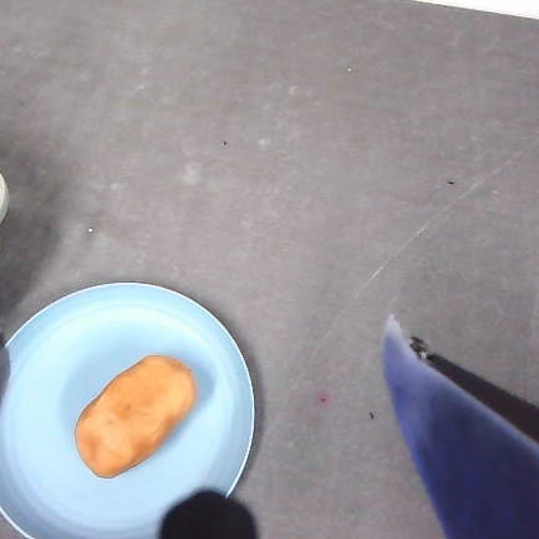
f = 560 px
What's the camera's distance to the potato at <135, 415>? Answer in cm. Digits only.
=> 37.4
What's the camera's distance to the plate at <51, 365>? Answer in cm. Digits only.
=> 44.4
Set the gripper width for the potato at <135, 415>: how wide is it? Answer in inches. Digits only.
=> 2.1
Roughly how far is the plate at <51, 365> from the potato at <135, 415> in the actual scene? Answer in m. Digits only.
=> 0.102
